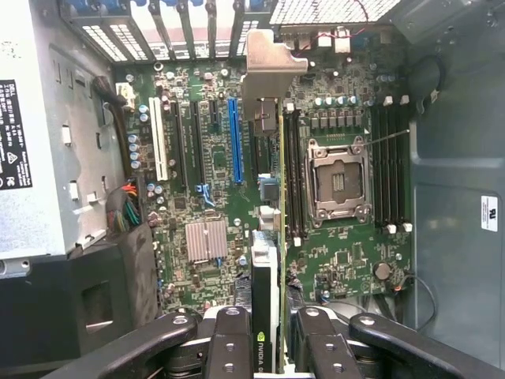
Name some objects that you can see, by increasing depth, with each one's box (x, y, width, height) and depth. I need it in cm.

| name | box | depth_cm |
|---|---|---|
| green computer motherboard | [117, 33, 295, 278] | 33.8 |
| silver heatsink | [185, 220, 42, 41] | 34.6 |
| silver cpu socket | [305, 136, 67, 91] | 36.2 |

